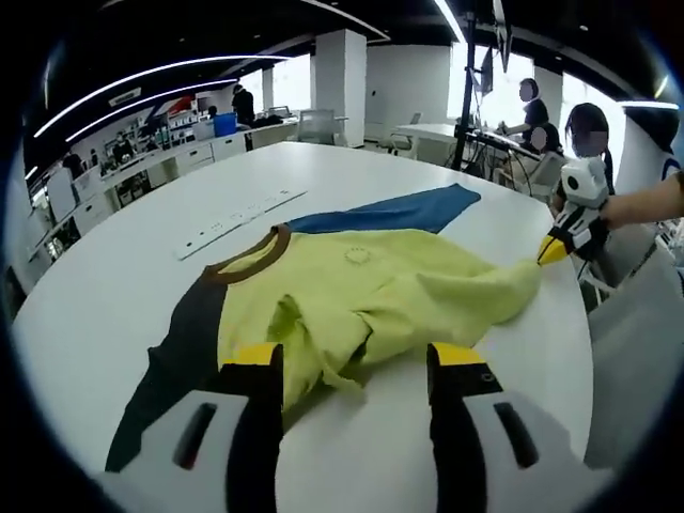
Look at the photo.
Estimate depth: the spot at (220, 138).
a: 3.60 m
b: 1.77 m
b
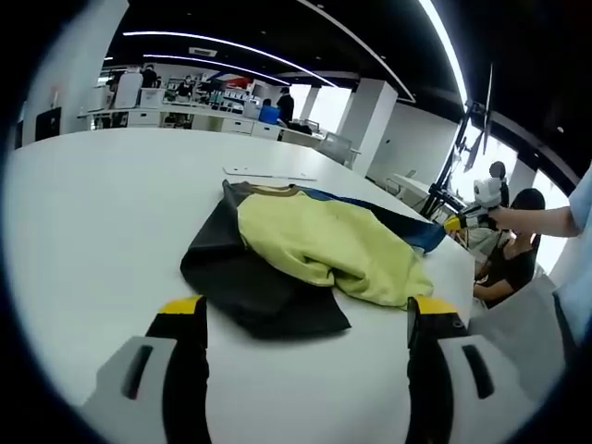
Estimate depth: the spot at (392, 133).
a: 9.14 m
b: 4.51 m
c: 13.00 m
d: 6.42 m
b
